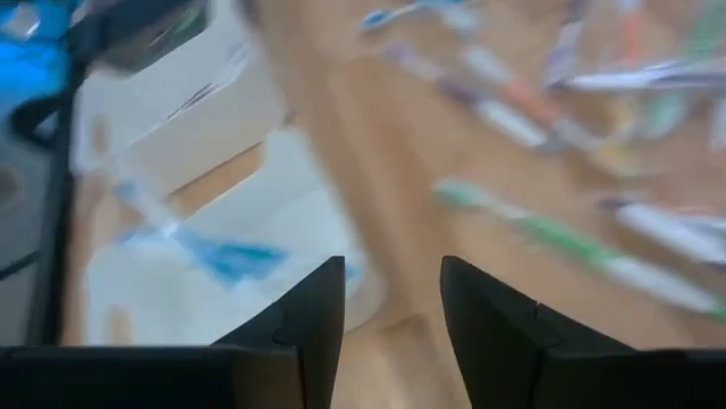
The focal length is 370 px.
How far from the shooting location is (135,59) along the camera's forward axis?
1.481ft

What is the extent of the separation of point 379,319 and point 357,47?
0.910ft

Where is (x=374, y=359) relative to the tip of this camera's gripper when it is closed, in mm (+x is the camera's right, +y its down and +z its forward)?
(-3, 87, 147)

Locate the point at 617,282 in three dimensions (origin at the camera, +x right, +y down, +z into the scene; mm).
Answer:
(156, 46, 224)

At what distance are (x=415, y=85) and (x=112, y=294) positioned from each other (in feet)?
1.003

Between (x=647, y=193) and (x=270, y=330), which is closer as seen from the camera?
(x=270, y=330)

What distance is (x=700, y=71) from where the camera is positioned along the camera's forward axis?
9.82 inches

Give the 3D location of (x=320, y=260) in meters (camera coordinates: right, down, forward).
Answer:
(-0.035, 0.042, 0.290)

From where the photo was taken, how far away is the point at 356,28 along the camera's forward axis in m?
0.397

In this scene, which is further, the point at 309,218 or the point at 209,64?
the point at 209,64

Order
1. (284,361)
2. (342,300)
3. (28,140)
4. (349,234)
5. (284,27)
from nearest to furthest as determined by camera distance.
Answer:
(284,361)
(342,300)
(349,234)
(284,27)
(28,140)

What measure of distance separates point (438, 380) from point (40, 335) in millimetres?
392

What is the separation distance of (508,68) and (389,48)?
0.121 metres

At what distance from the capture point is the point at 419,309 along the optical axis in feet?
0.853

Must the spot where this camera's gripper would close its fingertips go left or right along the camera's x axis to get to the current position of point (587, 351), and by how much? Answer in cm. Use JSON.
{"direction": "right", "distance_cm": 2.4}

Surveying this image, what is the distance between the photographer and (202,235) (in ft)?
0.937

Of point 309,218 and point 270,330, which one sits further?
point 309,218

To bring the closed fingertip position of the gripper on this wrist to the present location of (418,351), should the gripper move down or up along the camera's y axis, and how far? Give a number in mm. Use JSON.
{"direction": "down", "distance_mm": 78}

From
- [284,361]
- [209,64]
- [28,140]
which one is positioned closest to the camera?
[284,361]

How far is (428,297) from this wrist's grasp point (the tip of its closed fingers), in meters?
0.162

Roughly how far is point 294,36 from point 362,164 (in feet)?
0.685

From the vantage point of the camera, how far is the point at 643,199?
9.31 inches

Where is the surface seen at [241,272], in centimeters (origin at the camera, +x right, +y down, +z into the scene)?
(-9.3, 4.8, 27.4)

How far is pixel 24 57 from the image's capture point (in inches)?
99.45

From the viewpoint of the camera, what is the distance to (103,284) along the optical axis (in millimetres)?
277

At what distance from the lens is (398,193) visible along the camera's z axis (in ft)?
0.989

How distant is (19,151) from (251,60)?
428 millimetres
